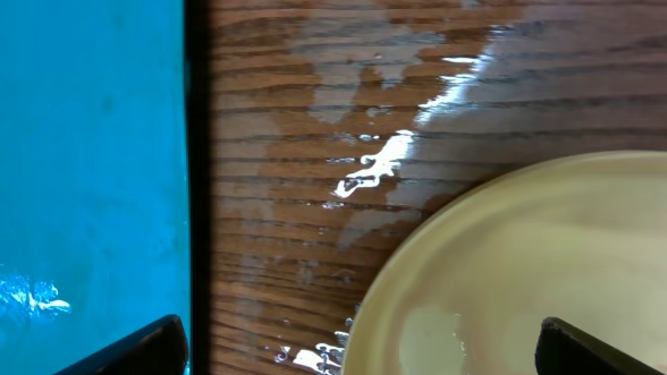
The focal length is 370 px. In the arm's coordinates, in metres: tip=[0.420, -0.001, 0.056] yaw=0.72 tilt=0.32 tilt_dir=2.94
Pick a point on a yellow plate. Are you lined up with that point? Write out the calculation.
Yellow plate: pixel (583, 241)
Going straight down, the gripper lands at: (383, 274)
Gap right in the picture ≈ 0.072 m
Gap up in the picture ≈ 0.014 m
Picture right, in the arm's axes = (cos(yaw), sin(yaw)) = (cos(0.72), sin(0.72)) = (0.752, 0.659)
Picture up, in the arm's axes = (-sin(yaw), cos(yaw)) = (-0.659, 0.752)
Move = gap right × picture right + gap up × picture up = 0.072 × (0.752, 0.659) + 0.014 × (-0.659, 0.752) = (0.045, 0.058) m
Goal = tip + move = (0.420, -0.001) + (0.045, 0.058) = (0.465, 0.057) m
Distance to move = √(0.045² + 0.058²) = 0.073 m
Lined up (within 0.02 m)? 0.073 ≥ 0.02, so no
